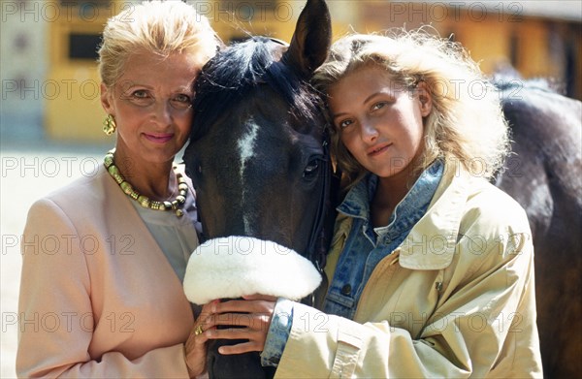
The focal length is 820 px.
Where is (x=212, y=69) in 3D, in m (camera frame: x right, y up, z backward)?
(-0.23, 0.35, -2.41)

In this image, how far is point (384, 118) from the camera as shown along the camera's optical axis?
2.42m

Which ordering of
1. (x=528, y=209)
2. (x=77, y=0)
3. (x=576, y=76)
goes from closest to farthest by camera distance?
(x=528, y=209)
(x=576, y=76)
(x=77, y=0)

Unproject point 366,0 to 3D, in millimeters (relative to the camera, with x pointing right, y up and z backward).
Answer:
(1495, 3761, -16266)

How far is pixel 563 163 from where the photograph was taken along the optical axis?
3623mm

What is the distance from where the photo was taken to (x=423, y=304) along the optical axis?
2238 mm

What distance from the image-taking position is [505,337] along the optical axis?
2.28 m

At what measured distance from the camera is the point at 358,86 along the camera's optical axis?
7.99 ft

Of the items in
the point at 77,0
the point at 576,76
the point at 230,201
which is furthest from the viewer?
the point at 77,0

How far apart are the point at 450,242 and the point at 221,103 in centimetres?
75

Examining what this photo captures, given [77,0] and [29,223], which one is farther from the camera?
[77,0]

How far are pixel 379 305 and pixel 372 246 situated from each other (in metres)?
0.21

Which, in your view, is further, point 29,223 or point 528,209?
point 528,209

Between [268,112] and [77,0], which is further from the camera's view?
[77,0]

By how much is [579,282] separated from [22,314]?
2.35 metres

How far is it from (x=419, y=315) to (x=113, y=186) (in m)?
1.02

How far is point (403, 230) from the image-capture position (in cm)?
239

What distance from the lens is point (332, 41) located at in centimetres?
251

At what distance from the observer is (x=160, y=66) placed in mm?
2395

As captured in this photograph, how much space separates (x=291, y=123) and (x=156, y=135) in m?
0.42

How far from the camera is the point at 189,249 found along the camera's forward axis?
253cm

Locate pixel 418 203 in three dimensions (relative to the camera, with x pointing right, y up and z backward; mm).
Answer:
(373, -40, -2395)

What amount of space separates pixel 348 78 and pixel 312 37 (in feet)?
0.54
